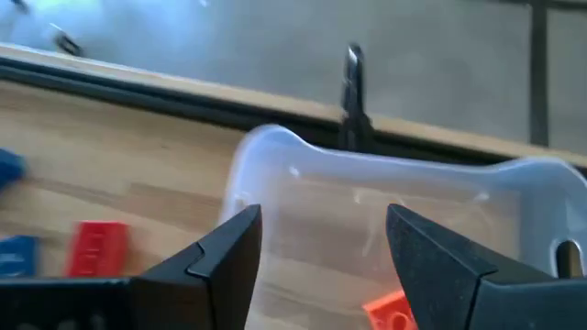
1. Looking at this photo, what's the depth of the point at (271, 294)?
23.0 cm
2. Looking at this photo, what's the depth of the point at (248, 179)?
19.8 cm
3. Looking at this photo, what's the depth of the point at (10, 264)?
22.8 cm
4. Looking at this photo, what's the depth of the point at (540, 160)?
17.4 cm
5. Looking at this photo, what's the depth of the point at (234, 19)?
152.7 cm
